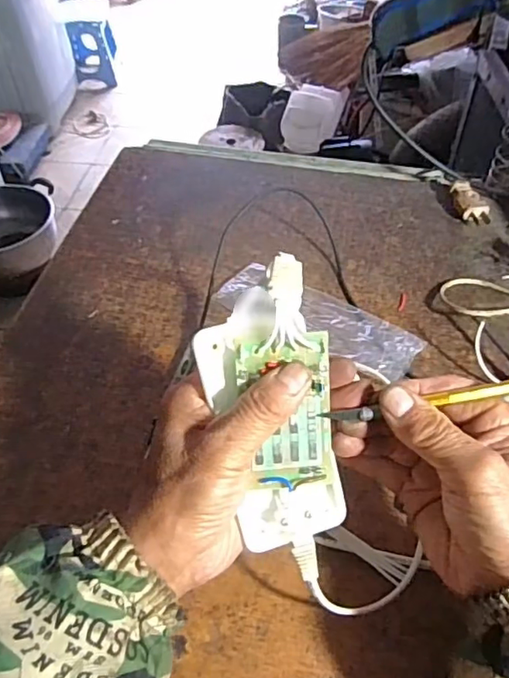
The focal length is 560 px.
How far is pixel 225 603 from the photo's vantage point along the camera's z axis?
33.2 cm

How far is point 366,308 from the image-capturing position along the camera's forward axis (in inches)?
20.04

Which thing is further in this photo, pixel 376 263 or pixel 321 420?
pixel 376 263

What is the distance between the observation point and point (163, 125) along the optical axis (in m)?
2.528

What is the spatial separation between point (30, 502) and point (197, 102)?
256.4 cm

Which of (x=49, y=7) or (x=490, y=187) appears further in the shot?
(x=49, y=7)

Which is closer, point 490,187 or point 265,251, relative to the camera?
point 265,251

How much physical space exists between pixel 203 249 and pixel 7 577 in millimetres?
366

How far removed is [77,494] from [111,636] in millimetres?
158

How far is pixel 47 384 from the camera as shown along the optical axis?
445 mm

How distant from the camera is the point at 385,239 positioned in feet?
1.903

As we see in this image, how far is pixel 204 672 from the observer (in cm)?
30.5

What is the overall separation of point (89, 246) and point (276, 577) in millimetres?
367

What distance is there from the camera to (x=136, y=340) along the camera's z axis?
47.9 centimetres

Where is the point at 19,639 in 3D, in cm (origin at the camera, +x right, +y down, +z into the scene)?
(-9.9, 12.9, 23.0)

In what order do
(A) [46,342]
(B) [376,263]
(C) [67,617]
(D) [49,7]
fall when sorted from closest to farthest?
(C) [67,617] → (A) [46,342] → (B) [376,263] → (D) [49,7]

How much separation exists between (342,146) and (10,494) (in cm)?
172.3

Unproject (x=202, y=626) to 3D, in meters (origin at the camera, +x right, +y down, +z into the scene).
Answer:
(-0.030, 0.174, 0.322)

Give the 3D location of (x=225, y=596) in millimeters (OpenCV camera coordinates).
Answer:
(-17, 162, 335)

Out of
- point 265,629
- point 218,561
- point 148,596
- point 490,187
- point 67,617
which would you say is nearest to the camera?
point 67,617

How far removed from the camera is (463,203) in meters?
0.593

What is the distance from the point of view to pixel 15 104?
2172mm

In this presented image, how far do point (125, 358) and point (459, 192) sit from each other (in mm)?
384
